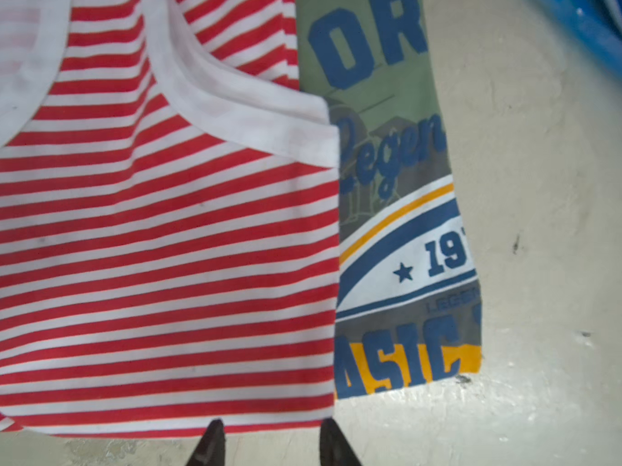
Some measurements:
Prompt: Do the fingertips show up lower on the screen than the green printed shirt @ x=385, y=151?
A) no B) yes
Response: B

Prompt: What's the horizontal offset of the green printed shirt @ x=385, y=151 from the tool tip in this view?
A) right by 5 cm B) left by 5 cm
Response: A

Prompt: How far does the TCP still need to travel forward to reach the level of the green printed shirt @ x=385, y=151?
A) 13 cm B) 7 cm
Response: B

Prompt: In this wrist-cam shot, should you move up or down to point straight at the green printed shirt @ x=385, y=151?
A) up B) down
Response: A

